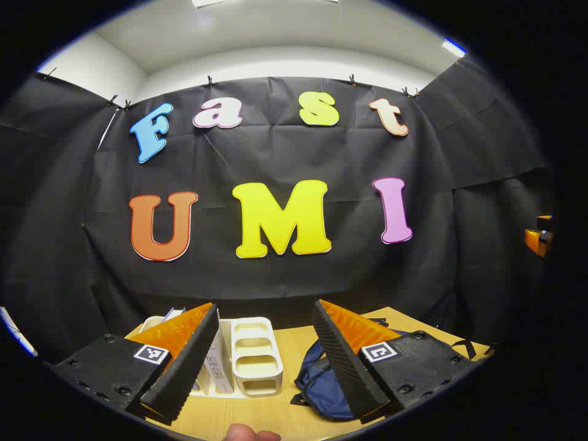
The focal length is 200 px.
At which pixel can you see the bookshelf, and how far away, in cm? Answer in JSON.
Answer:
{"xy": [253, 355], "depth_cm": 28.2}

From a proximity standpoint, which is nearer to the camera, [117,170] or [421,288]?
[117,170]

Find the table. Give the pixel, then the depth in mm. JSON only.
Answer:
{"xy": [290, 349], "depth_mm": 487}

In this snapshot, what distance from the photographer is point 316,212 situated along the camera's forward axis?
0.67m

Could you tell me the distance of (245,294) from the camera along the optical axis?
23.67 inches

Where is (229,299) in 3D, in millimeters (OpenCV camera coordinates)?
(-213, 309, 589)

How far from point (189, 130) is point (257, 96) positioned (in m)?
0.35

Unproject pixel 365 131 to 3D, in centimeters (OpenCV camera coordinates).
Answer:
(30.1, -40.0, 67.0)

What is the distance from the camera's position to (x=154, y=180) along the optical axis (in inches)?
23.51

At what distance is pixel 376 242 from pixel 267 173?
50.4 centimetres

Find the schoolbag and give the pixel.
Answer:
(320,383)

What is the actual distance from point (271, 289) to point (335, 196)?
43.0 cm

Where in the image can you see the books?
(216, 366)

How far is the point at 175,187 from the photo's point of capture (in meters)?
0.62

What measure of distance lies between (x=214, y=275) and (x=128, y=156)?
696mm

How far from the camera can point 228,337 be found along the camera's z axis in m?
0.38

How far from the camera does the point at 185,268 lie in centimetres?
58.0

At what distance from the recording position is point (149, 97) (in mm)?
593

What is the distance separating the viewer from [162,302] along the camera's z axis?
54.2 cm
